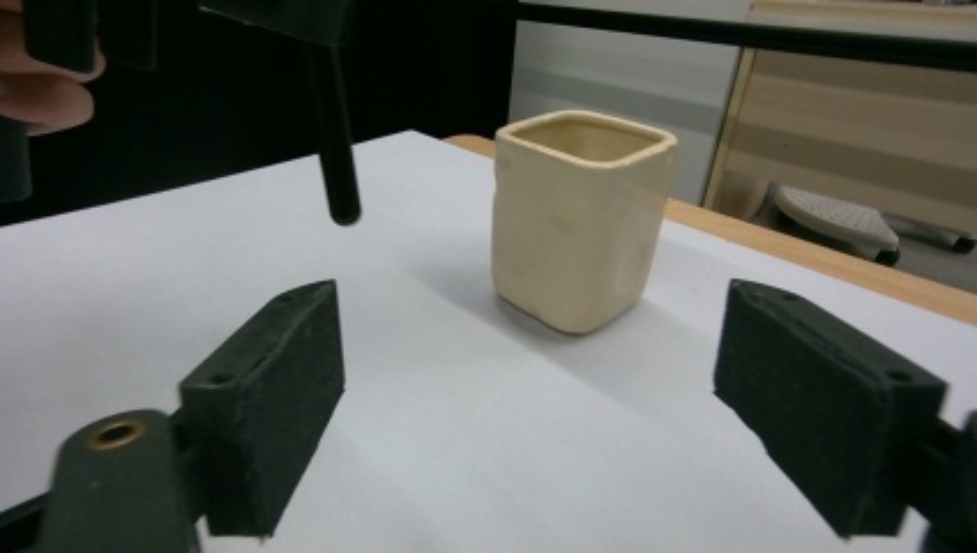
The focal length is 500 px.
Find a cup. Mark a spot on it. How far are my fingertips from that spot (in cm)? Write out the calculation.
Where the fingertips would meet: at (526, 314), depth ≈ 11.2 cm
Cup: at (581, 220), depth ≈ 24.5 cm
Forward = object depth − fingertip depth = 24.5 − 11.2 = 13.3 cm
Right of the fingertips ≈ 3.8 cm
Down from the fingertips ≈ -3.6 cm
Total distance = √(forward² + right² + down²) = √(13.3² + 3.8² + (-3.6)²) = 14.3 cm
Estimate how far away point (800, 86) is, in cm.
121.1
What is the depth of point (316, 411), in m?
0.09
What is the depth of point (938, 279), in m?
1.48
